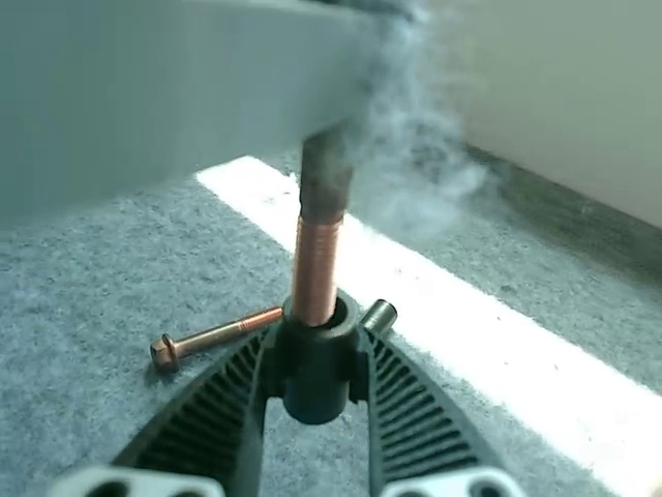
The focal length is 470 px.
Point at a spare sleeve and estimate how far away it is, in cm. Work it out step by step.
Location: (379, 314)
Endpoints: (369, 309), (390, 326)
Apparent size = sqrt((390 - 369)**2 + (326 - 309)**2) = 27 px
Real size ~ 1.6 cm
Distance = focal length * real size / apparent size = 470 * 1.6 / 27 = 27.9 cm
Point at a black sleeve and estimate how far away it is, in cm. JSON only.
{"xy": [313, 362], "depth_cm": 11.5}
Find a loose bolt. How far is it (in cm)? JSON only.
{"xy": [212, 337], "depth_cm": 25.2}
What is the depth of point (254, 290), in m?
0.293
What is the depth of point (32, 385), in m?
0.228
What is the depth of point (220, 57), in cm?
6.0
